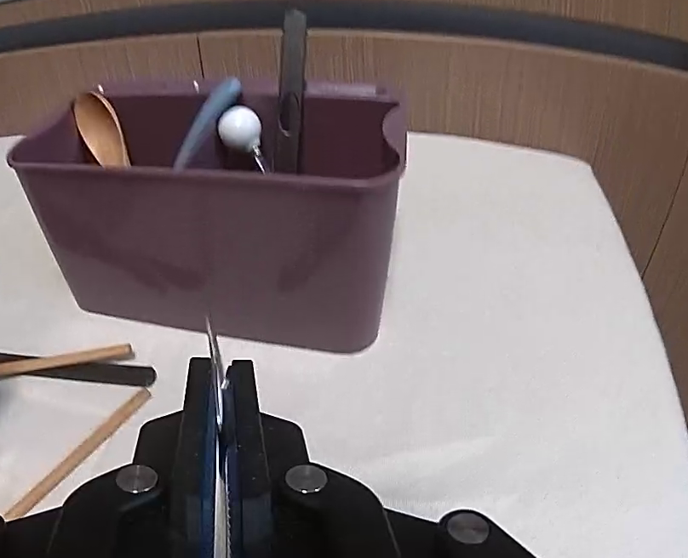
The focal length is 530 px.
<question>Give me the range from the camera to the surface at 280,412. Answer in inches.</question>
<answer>about 9.4 in</answer>
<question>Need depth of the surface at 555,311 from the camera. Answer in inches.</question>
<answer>about 11.4 in</answer>
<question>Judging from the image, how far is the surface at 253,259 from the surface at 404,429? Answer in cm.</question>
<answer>about 10.5 cm</answer>
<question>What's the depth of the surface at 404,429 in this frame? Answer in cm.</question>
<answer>about 23.5 cm</answer>
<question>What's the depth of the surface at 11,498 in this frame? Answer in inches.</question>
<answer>about 7.5 in</answer>
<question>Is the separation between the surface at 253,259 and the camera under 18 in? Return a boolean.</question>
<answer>true</answer>
